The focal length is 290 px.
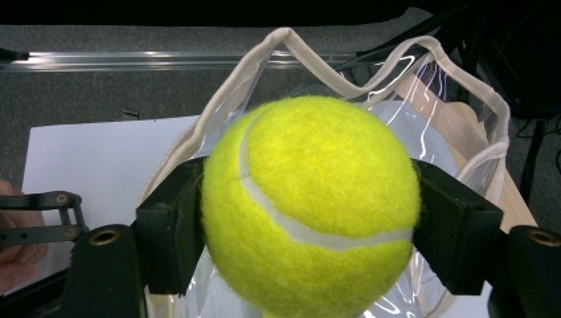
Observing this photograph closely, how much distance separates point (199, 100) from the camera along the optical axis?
3.694ft

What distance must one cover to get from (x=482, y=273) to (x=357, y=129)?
0.047 meters

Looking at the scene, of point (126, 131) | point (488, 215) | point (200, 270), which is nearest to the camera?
point (488, 215)

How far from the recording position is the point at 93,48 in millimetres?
1142

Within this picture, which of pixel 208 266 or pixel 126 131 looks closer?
pixel 208 266

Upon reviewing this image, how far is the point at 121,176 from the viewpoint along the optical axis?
30.6 centimetres

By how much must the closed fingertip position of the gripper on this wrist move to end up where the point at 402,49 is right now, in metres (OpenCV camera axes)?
(0.094, -0.097, 0.126)

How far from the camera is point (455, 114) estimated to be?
0.954ft

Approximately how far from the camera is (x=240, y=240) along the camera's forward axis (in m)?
0.071

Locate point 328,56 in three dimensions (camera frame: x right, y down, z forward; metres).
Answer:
(0.212, -0.444, 1.248)

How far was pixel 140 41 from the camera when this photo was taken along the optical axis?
46.45 inches

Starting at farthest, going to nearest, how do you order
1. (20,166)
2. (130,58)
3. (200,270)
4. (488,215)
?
1. (130,58)
2. (20,166)
3. (200,270)
4. (488,215)

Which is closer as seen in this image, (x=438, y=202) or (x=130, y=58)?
(x=438, y=202)

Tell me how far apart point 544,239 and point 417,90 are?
264mm

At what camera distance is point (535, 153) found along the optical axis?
4.027 feet

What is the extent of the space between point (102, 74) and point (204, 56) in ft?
1.301

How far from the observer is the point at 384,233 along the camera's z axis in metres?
0.070

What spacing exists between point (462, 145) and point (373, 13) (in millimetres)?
1209

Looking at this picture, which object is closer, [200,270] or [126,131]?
[200,270]

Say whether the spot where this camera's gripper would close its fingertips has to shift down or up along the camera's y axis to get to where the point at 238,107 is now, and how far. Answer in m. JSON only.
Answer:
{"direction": "up", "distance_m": 0.044}

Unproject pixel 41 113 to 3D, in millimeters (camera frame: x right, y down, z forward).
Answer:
(-849, -161, 1016)

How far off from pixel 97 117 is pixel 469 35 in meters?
1.499

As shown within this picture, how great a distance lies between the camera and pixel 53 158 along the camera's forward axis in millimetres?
303

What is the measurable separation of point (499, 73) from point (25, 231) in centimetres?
167.3

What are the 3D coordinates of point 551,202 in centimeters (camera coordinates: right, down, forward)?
(109.1, 17.5, 115.0)

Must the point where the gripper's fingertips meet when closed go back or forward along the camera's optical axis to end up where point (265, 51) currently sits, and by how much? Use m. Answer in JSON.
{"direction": "forward", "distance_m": 0.054}

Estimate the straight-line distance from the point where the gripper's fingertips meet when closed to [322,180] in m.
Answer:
0.044
